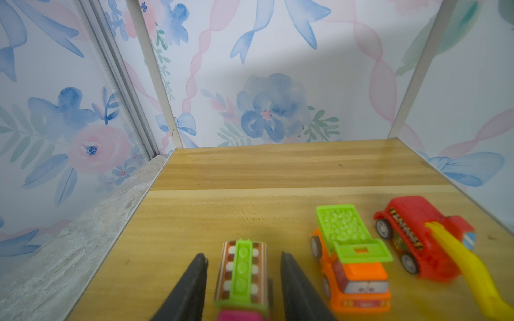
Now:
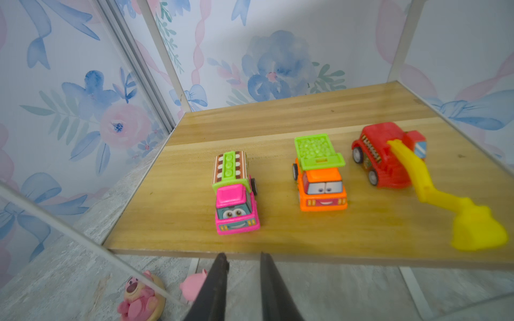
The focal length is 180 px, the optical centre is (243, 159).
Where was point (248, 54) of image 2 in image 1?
[244, 91]
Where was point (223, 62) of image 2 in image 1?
[218, 95]
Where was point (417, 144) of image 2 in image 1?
[465, 234]
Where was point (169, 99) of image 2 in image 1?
[154, 124]
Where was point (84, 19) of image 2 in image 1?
[68, 35]
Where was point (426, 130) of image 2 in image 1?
[442, 200]
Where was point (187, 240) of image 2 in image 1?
out of view
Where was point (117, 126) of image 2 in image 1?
[90, 149]
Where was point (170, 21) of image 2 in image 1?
[165, 49]
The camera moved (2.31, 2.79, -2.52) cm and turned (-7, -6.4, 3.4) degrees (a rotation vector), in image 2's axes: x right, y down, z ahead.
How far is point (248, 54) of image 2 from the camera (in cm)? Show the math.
Same point in image 1: (244, 91)
Lens distortion: small, but non-square pixels can throw off triangulation
Depth by eye ≈ 38.2 cm
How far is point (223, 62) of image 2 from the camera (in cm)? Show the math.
Same point in image 1: (218, 95)
Lens distortion: small, but non-square pixels can throw off triangulation
Depth by eye ≈ 41.9 cm
